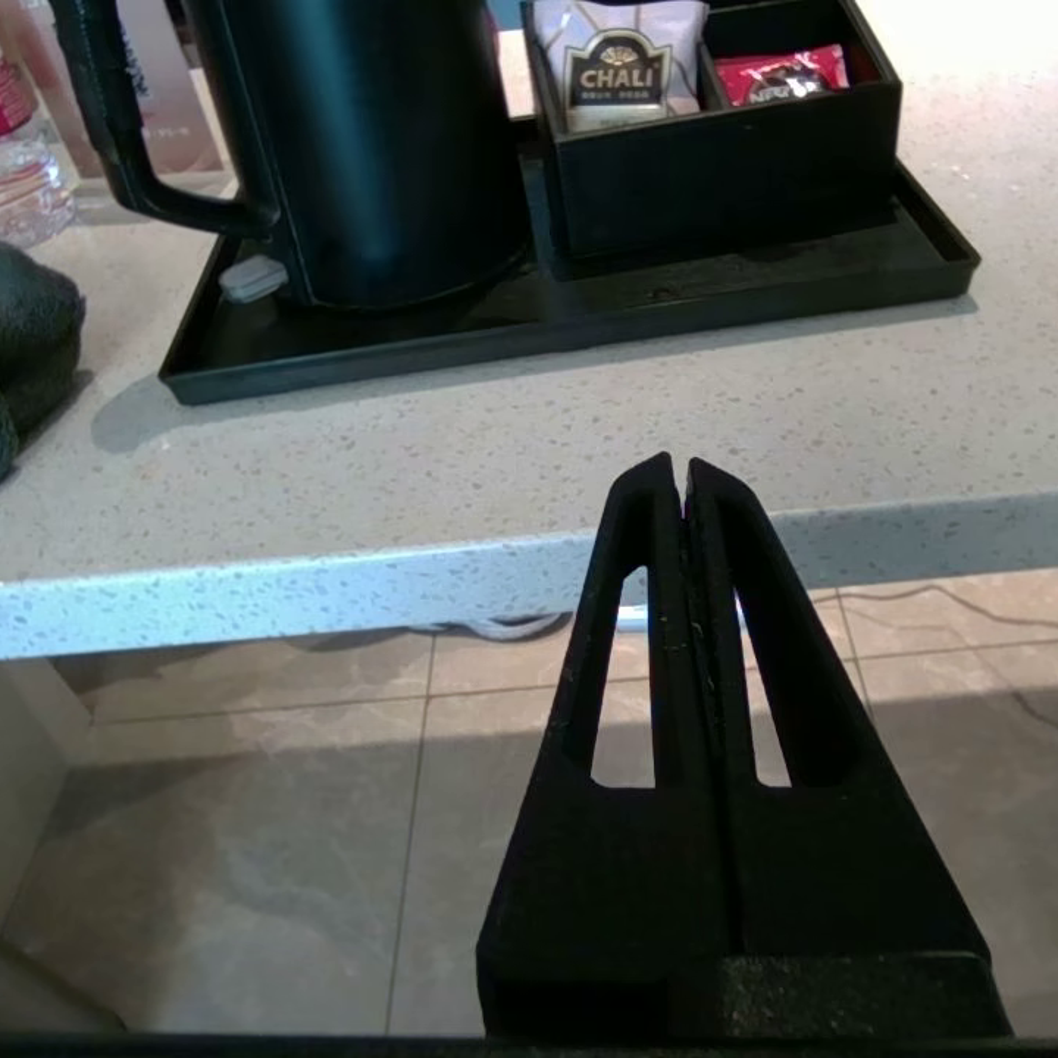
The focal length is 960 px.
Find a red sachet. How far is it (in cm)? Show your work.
Position in the image: (782, 71)
Edges: (725, 83), (846, 68)
Size in the image = √((846 - 725)² + (83 - 68)²) = 122 px
True size ≈ 6.3 cm
Distance from the camera = focal length · true size / size in the image = 960 · 6.3 / 122 = 49.6 cm
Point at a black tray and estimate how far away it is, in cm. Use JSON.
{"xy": [266, 347], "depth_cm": 45.1}
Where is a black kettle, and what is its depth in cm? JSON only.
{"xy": [351, 83], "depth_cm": 40.1}
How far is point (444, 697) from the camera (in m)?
1.425
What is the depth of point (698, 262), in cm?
47.2
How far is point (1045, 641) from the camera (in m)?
1.367
